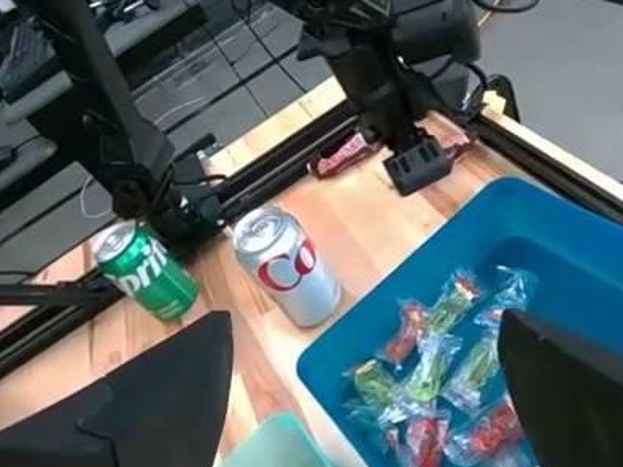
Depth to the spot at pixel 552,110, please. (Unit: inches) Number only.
70.3
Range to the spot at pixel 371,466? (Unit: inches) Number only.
15.7
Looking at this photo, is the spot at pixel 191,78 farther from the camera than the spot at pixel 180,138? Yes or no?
Yes.
